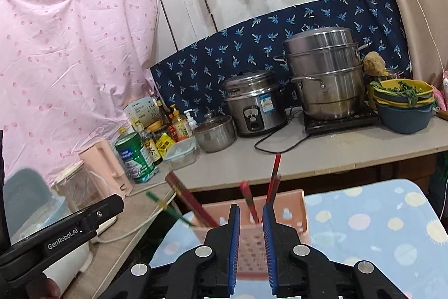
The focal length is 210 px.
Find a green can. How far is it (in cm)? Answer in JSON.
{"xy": [133, 152], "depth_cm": 78.9}
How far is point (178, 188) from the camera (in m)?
0.341
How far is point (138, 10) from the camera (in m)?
0.872
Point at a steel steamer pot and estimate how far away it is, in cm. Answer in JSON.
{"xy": [323, 57], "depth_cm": 59.5}
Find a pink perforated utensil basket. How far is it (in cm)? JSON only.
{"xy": [289, 206], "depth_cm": 33.2}
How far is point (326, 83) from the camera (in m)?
0.630
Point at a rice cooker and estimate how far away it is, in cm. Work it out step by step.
Position in the image: (253, 97)
Edge pixels: (248, 73), (261, 134)
Span in pixels = √((261 − 248)² + (134 − 73)²) = 62 px
Real span ≈ 26.1 cm
Depth = focal length × real span / span in pixels = 210 × 26.1 / 62 = 88.4 cm
